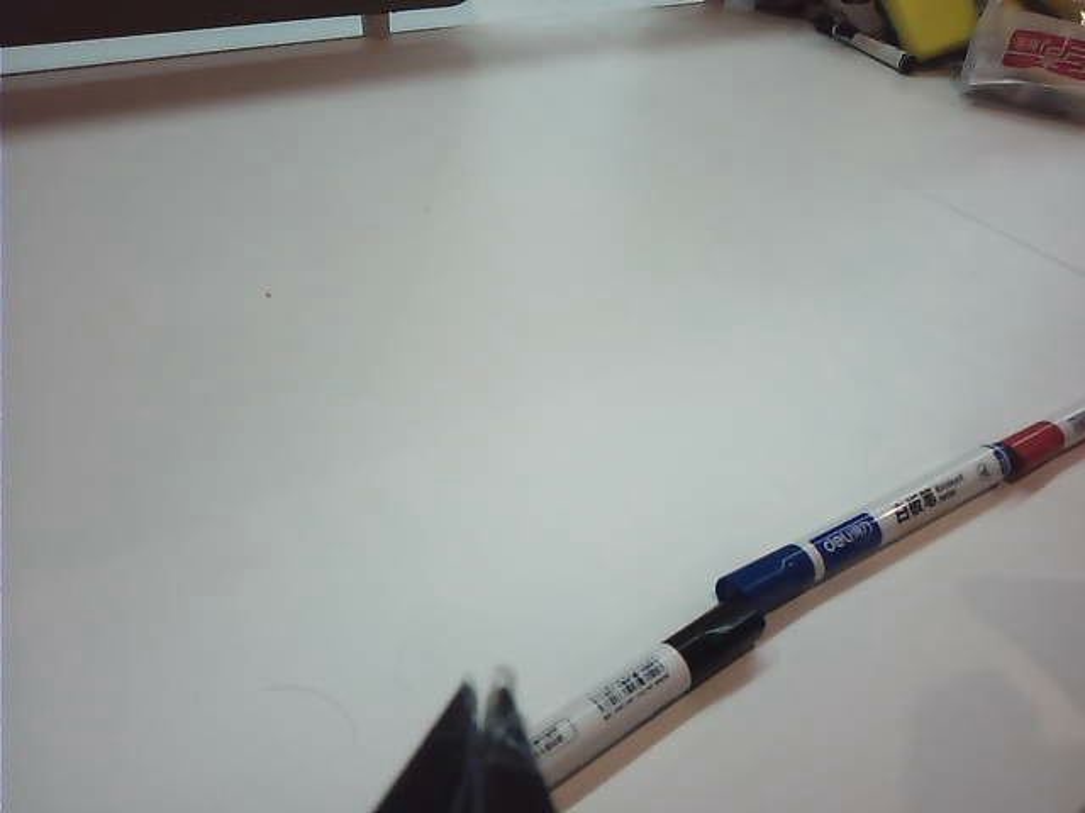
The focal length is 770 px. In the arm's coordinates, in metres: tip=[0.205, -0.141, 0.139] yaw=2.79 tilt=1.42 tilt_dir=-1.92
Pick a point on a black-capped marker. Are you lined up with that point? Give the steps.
Black-capped marker: pixel (634, 685)
Where the gripper would land if lowered vertically: below the picture
Error right in the picture: about 0.033 m
Error up in the picture: about 0.072 m
Picture right, in the arm's axes = (cos(yaw), sin(yaw)) = (cos(2.79), sin(2.79)) = (-0.939, 0.344)
Picture up, in the arm's axes = (-sin(yaw), cos(yaw)) = (-0.344, -0.939)
Move = error right * picture right + error up * picture up = 0.033 * (-0.939, 0.344) + 0.072 * (-0.344, -0.939) = (-0.056, -0.056) m
New position = tip + move = (0.205, -0.141) + (-0.056, -0.056) = (0.149, -0.197) m
Length of the move = sqrt((-0.056)^2 + (-0.056)^2) = 0.079 m
Lined up (within 0.02 m)? 0.079 >= 0.02, so no
